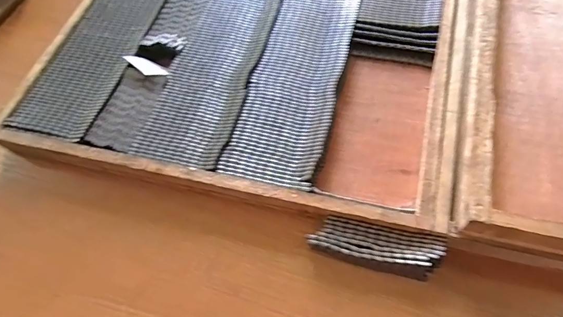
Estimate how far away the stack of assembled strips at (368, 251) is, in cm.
28.7
